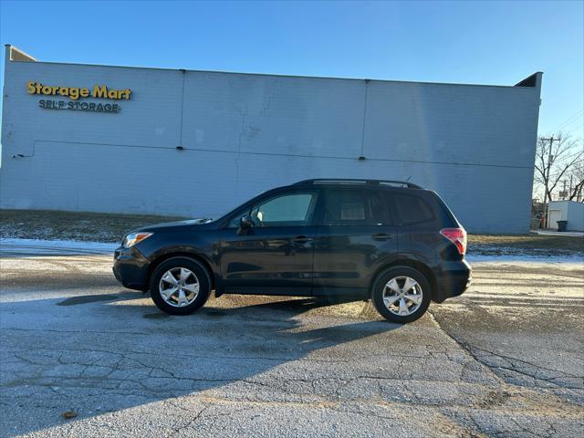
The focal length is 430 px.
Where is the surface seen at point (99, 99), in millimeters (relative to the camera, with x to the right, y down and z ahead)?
(-11313, -7034, 25219)

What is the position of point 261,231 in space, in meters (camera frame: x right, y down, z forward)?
(-0.41, 0.17, 5.77)

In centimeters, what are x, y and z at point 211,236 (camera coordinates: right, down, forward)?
(-109, 24, 580)

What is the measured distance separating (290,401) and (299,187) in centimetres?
311

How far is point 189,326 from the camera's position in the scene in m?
5.44

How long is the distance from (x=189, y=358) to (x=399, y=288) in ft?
9.39

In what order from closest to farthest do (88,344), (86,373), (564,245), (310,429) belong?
(310,429), (86,373), (88,344), (564,245)

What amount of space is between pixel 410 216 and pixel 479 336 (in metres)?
1.73

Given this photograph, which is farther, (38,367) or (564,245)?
(564,245)

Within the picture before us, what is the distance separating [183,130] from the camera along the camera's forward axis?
83.1 feet

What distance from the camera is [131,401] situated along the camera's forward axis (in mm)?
3416

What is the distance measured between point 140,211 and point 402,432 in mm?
24687

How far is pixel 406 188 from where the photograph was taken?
597 cm

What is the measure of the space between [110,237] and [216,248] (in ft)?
39.7

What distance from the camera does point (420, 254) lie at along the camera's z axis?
571 cm

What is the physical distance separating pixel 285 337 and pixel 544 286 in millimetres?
6825

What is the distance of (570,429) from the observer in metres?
3.17

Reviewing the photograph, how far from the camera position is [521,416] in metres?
3.34

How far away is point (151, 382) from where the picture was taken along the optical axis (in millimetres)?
3779

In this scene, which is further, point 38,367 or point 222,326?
point 222,326

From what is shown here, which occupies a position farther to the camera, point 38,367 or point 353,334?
point 353,334

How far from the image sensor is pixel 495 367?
14.3ft

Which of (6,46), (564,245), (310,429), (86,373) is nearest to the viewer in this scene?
(310,429)
